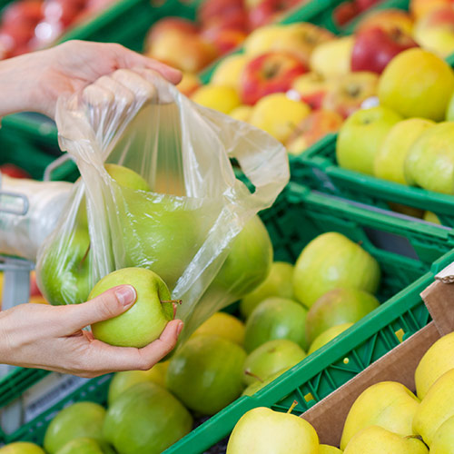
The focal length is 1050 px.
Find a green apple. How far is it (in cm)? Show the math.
Position in the image: (158, 233)
Endpoints: (117, 188), (188, 264)
Size in pixels = sqrt((188 - 117)^2 + (264 - 188)^2) = 104 px
Actual size: about 8.1 cm
Depth = focal length * actual size / size in pixels = 1050 * 8.1 / 104 = 81.8 cm
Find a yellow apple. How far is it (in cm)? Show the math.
Position in the image: (399, 150)
Endpoints: (383, 179), (415, 118)
Size in pixels = sqrt((415 - 383)^2 + (179 - 118)^2) = 69 px
Actual size: about 6.4 cm
Depth = focal length * actual size / size in pixels = 1050 * 6.4 / 69 = 97.4 cm
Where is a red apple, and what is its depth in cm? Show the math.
Position in the image: (269, 75)
Endpoints: (240, 90), (299, 60)
Size in pixels = sqrt((299 - 240)^2 + (90 - 60)^2) = 66 px
Actual size: about 8.6 cm
Depth = focal length * actual size / size in pixels = 1050 * 8.6 / 66 = 136.8 cm
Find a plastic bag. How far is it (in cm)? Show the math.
Position in the image: (173, 197)
Endpoints: (68, 302), (217, 112)
Size in pixels = sqrt((217 - 68)^2 + (302 - 112)^2) = 241 px
Actual size: about 19.5 cm
Depth = focal length * actual size / size in pixels = 1050 * 19.5 / 241 = 85.0 cm
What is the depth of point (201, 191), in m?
0.906
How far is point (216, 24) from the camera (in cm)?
174.9
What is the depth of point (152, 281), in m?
0.761
